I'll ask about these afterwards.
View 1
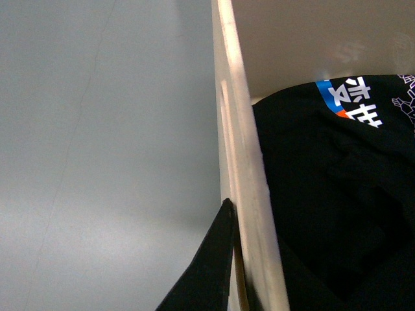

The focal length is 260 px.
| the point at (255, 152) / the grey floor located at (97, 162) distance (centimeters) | 33 |
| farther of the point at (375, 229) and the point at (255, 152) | point at (375, 229) |
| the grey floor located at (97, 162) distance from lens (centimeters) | 35 |
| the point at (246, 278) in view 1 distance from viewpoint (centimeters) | 8 |
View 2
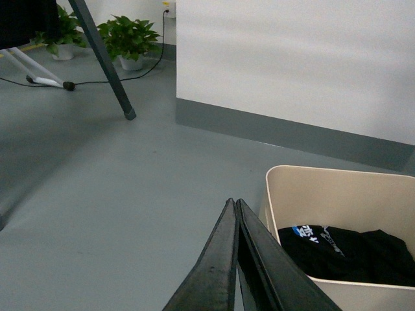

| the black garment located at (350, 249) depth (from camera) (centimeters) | 58 |
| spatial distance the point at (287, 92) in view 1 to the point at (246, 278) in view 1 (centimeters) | 23 |
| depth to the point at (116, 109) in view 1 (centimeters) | 37 |
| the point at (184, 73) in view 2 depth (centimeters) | 98 |
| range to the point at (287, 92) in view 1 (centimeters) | 27 |
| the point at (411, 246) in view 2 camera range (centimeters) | 57 |
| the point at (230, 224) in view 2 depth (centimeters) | 8 |
